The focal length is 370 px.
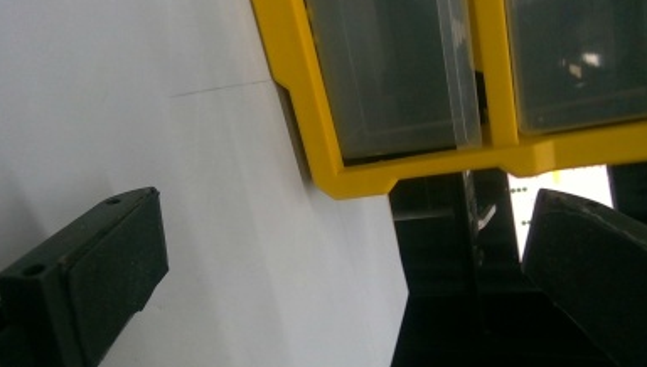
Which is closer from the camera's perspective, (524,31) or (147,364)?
(147,364)

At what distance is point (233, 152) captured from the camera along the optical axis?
0.168 meters

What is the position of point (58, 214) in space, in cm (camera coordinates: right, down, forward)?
(-7.0, 0.8, 9.4)

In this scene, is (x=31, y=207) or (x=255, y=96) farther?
(x=255, y=96)

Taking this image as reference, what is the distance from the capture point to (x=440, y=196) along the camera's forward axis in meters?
1.484

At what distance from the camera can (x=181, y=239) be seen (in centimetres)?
13.2

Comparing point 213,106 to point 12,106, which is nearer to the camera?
point 12,106

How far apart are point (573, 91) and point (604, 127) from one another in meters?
0.022

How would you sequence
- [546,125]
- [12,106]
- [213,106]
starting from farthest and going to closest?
[546,125]
[213,106]
[12,106]

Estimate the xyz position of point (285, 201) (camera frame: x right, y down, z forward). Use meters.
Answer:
(-0.021, 0.010, 0.206)

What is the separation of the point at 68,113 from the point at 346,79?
0.141 meters

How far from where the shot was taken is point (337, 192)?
0.216 meters

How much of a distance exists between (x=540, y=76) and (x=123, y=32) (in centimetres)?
17.8

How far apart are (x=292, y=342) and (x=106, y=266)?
0.149 metres

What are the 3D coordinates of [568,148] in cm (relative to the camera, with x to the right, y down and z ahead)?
(11.7, -1.6, 17.7)

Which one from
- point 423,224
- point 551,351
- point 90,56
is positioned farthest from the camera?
point 423,224

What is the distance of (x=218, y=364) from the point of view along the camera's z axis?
14.1 centimetres

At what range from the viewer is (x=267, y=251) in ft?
0.600

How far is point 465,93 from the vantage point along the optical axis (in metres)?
0.180

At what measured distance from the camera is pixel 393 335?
371 millimetres

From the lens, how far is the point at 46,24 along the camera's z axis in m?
0.098

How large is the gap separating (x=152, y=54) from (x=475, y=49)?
14.3cm

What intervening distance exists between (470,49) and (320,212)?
13.1 centimetres
